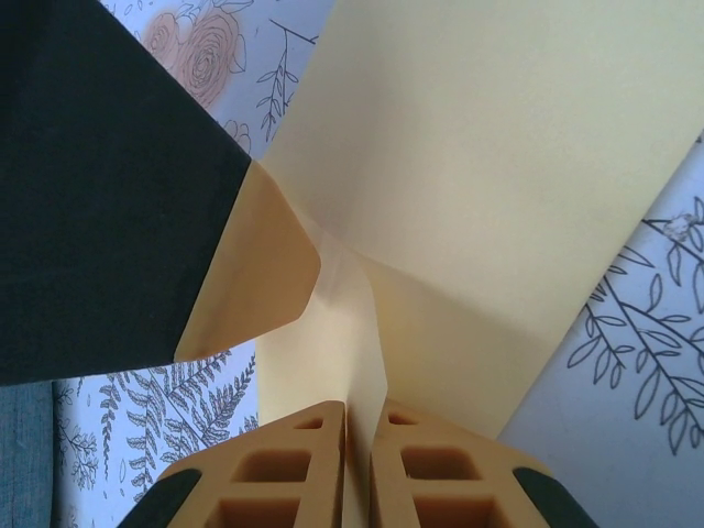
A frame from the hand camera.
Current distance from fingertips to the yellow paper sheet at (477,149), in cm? Straight-line range from the fingertips to the yellow paper sheet at (477,149): 6.4 cm.
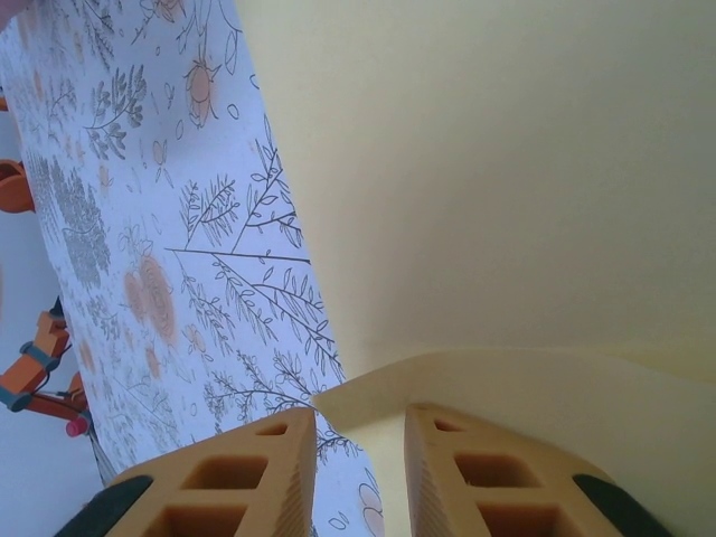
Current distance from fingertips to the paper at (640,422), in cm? Straight-line range from the fingertips to the paper at (640,422): 5.2 cm.
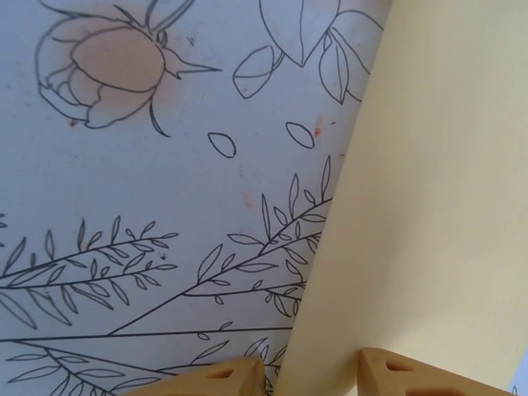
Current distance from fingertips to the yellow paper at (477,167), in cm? Straight-line range from the fingertips to the yellow paper at (477,167): 6.6 cm.
